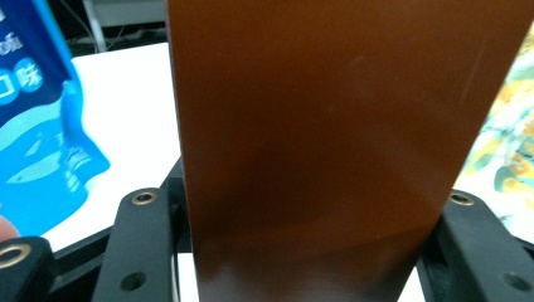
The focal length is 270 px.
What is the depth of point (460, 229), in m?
0.063
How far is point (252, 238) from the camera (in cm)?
6.7
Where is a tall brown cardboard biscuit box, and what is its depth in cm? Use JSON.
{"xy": [340, 144], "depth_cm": 5.3}
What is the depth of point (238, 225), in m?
0.064
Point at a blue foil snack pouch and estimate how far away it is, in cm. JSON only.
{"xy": [39, 126], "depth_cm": 15.1}
